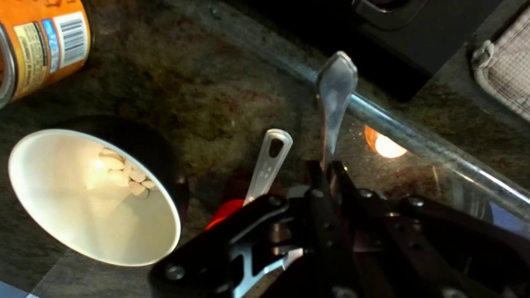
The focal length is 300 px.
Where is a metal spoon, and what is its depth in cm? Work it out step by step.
Location: (269, 162)
Endpoints: (256, 165), (277, 172)
Size in the image = √((277 − 256)² + (172 − 165)²) = 22 px
True size ≈ 1.6 cm
Depth = focal length × true size ÷ size in the image = 300 × 1.6 ÷ 22 = 21.8 cm
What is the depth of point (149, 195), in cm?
24.8
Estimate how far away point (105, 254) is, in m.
0.227
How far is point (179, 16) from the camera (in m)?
0.188
